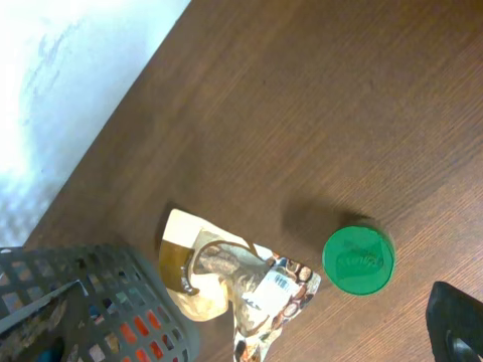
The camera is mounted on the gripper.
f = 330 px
Q: I'm about to grab the green lid. How wide is it?
A: The true width of the green lid is 6.5 cm.
